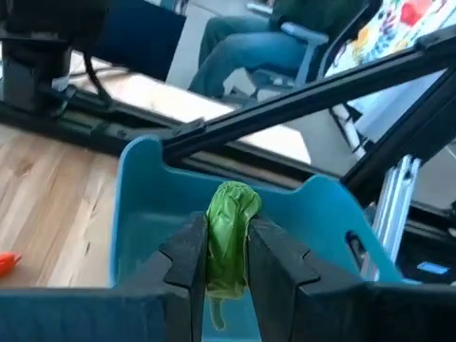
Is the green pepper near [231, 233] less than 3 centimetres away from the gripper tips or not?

yep

